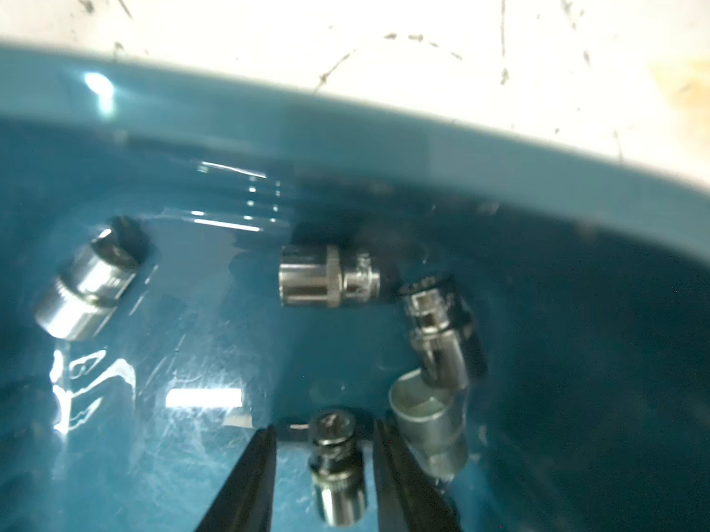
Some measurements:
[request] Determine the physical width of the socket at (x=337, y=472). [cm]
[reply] 1.6 centimeters
